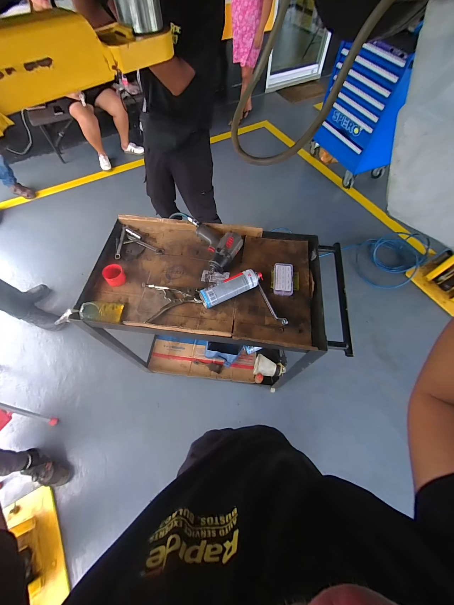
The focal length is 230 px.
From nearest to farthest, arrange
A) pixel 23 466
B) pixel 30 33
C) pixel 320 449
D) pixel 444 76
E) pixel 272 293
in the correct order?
pixel 444 76 < pixel 30 33 < pixel 272 293 < pixel 23 466 < pixel 320 449

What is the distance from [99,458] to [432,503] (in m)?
1.56

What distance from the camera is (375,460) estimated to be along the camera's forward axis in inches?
53.59

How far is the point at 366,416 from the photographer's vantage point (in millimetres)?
1457

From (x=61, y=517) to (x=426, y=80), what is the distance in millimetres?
1920

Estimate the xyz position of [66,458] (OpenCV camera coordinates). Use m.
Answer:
(-0.896, 0.871, 1.300)

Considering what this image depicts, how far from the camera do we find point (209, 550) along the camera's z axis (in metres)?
0.20

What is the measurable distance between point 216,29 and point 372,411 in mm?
2056

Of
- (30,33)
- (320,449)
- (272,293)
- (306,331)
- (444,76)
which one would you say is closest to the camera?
(444,76)

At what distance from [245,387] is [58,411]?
1.14 m

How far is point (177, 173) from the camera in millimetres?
1249

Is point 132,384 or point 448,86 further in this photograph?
point 132,384

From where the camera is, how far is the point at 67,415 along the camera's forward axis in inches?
54.71

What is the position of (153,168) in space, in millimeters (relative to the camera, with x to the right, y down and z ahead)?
(-417, -758, 1316)

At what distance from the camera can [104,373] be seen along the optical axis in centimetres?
150.0

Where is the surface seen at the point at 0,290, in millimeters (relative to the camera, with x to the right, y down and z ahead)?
(-1328, -67, 1360)

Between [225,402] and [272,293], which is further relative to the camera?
[225,402]

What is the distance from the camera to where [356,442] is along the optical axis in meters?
1.43

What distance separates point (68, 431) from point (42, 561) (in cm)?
55.0

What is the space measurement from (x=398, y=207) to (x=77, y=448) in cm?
175.7

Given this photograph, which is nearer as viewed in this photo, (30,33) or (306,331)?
(30,33)

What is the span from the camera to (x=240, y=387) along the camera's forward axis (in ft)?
4.81

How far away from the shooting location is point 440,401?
276 millimetres
